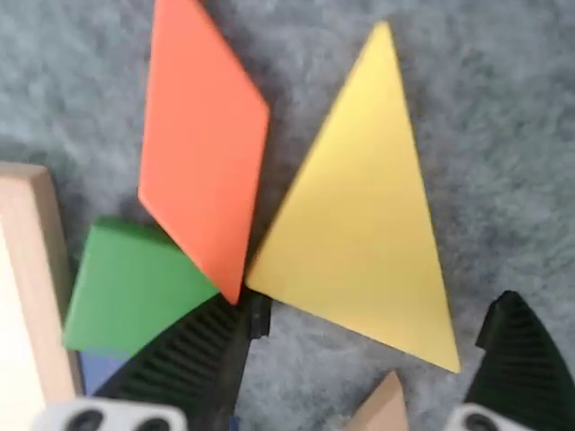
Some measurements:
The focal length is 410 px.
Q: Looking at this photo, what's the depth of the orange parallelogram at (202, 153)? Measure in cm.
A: Roughly 8.9 cm from the viewpoint.
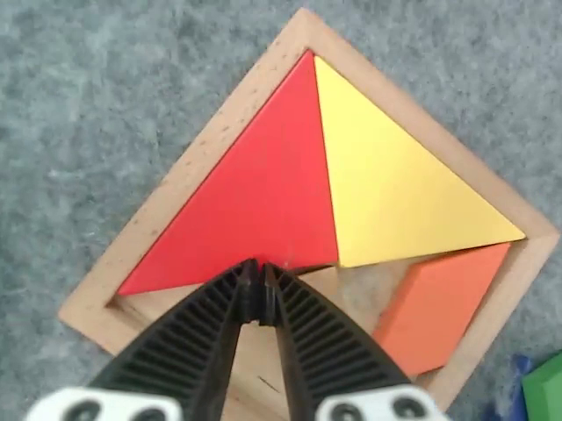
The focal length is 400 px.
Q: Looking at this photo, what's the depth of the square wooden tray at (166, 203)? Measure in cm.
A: Roughly 12.7 cm from the viewpoint.
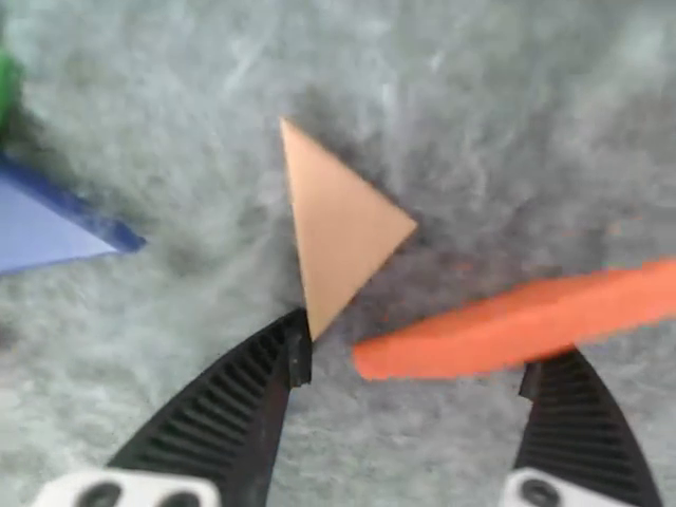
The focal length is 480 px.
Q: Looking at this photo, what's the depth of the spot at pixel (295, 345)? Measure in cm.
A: Roughly 10.8 cm from the viewpoint.
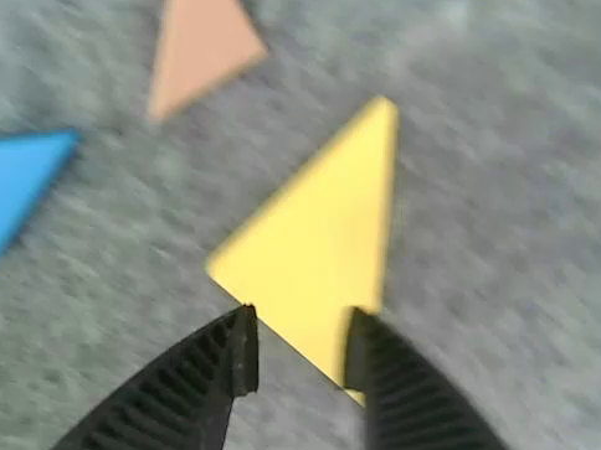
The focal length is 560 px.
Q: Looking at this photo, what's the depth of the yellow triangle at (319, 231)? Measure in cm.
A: Roughly 16.8 cm from the viewpoint.
